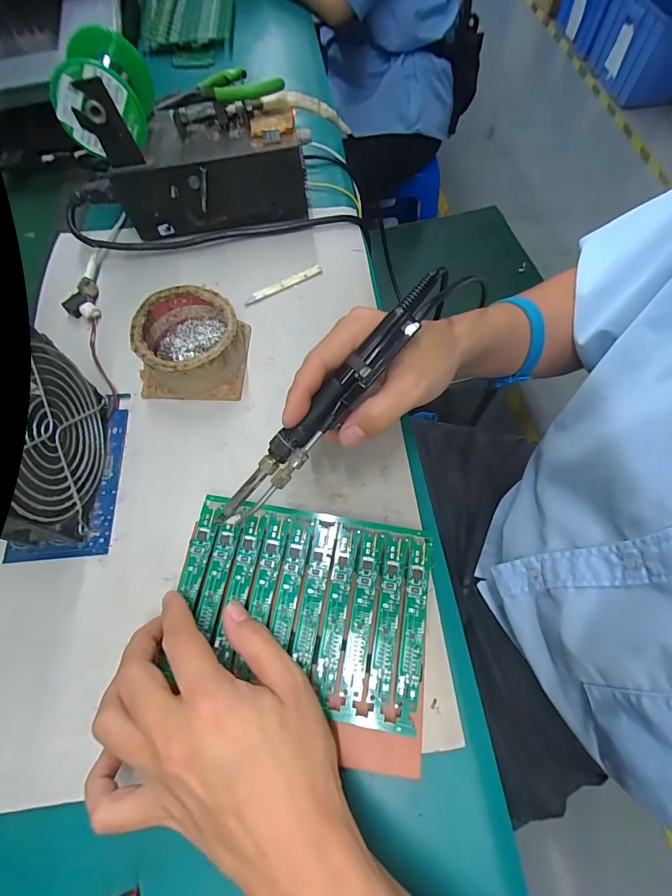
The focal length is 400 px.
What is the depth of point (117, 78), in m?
0.318
